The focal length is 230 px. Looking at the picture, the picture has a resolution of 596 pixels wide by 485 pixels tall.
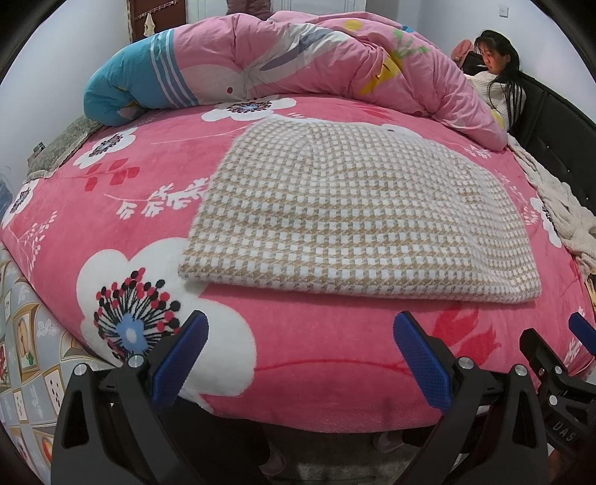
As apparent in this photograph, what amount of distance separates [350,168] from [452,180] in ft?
0.513

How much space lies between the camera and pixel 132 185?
30.1 cm

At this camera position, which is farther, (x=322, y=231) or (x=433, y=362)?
(x=322, y=231)

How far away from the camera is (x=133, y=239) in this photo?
9.15 inches

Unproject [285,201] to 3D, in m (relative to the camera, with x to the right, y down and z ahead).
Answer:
(-0.013, -0.051, 0.228)

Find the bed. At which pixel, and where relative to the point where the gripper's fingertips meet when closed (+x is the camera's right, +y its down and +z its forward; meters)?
(112, 194), offset (-0.321, -0.133, 0.160)

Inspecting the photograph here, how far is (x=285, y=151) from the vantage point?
271 mm

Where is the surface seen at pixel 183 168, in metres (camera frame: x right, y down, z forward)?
(-0.186, -0.134, 0.320)

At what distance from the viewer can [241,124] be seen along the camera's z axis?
1.434ft

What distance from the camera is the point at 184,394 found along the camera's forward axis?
181 mm

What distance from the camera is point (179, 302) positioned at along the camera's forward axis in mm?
193

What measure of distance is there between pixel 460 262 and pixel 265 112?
0.525 meters

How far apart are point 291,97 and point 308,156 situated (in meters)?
0.430

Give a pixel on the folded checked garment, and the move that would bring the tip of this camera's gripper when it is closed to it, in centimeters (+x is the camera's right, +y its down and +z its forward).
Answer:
[350,209], offset (5.3, -7.7, 9.3)

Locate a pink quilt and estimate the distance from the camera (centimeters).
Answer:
(298, 60), 47.7 centimeters

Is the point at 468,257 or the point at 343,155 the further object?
the point at 343,155

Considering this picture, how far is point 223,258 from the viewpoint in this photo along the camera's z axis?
194 millimetres

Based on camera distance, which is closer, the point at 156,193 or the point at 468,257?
the point at 468,257

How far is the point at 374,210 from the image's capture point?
0.722 ft

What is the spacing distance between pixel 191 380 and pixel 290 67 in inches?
28.46
